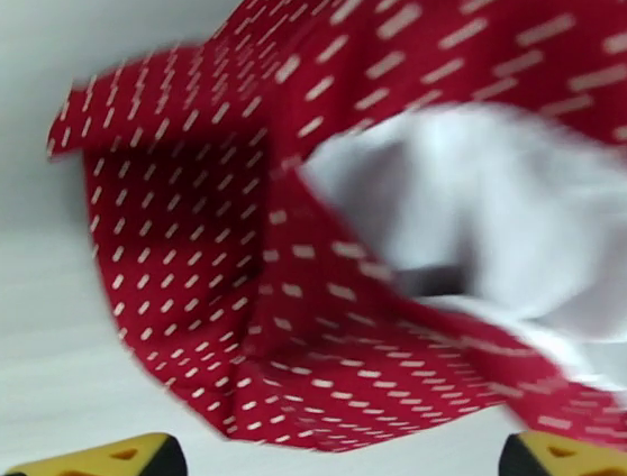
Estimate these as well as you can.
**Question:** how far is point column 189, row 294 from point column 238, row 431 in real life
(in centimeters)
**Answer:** 7.6 cm

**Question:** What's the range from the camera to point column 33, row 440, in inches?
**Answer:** 7.8 in

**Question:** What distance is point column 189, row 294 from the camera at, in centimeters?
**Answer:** 21.4 cm

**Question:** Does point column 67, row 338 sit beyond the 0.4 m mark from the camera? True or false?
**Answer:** false

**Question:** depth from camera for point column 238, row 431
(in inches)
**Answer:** 8.9 in

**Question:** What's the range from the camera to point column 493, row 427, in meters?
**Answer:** 0.302 m

